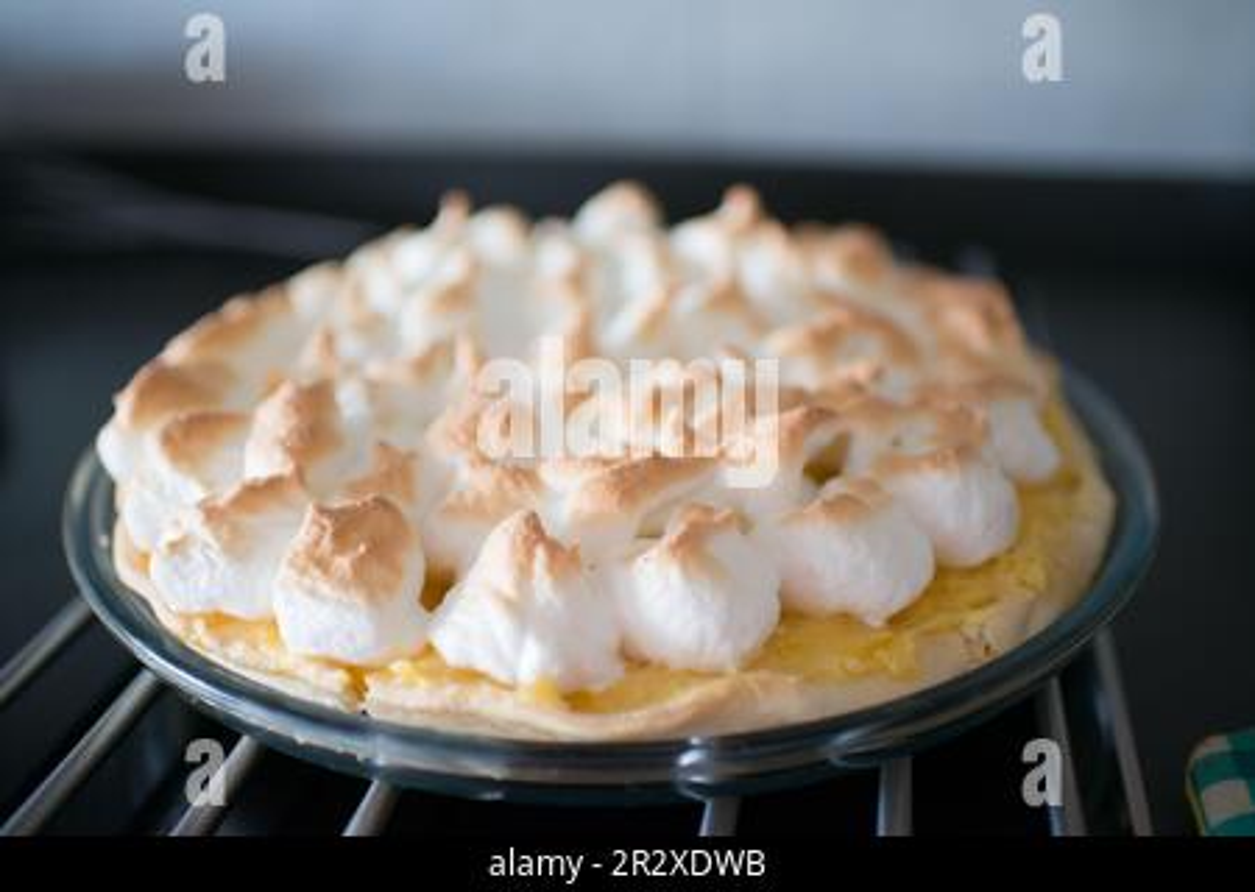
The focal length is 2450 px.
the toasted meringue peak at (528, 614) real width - 4.3 centimetres.
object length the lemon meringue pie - 25.4 centimetres.
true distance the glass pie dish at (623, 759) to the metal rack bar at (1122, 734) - 13.6 centimetres.
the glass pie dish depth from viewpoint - 56.7 centimetres.
